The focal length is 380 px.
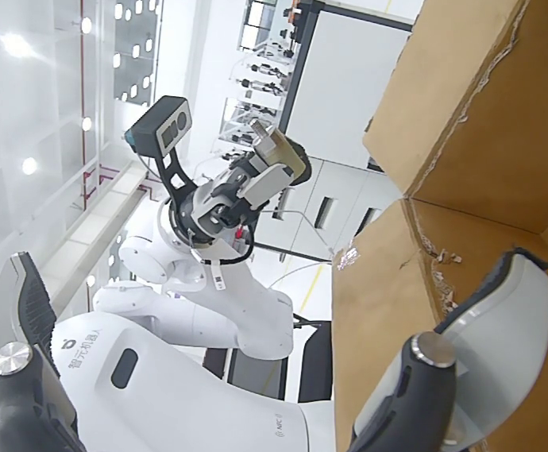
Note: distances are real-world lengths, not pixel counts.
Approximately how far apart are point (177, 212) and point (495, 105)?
32.2cm

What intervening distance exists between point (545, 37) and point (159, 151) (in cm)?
33.9

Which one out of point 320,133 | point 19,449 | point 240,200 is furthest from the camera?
point 320,133

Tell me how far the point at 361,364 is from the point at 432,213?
17.2 cm

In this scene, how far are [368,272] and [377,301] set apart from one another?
4.2cm

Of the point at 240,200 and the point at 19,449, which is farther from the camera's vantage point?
the point at 240,200

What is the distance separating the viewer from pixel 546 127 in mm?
372

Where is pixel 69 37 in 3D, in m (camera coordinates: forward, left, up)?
(4.486, 2.596, 2.356)

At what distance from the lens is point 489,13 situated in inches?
13.90

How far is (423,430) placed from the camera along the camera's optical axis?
0.080m

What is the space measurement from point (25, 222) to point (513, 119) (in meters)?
5.478

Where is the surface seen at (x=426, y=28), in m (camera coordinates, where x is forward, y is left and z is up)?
(0.441, -0.169, 0.215)

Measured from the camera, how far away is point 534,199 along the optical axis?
0.417 m

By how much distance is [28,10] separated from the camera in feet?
12.607

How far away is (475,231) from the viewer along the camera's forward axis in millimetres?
416

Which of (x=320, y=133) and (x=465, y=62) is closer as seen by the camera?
(x=465, y=62)

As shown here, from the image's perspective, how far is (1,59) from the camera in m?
3.707

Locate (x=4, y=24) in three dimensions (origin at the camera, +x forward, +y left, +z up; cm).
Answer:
(361.7, 286.3, 212.8)

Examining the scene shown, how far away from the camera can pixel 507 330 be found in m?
0.094

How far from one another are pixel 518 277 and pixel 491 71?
0.324 meters

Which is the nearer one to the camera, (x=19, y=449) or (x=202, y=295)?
(x=19, y=449)

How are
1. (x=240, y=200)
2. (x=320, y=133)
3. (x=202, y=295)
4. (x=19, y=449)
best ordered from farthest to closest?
(x=320, y=133) > (x=202, y=295) > (x=240, y=200) > (x=19, y=449)

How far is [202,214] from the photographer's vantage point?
1.211 feet
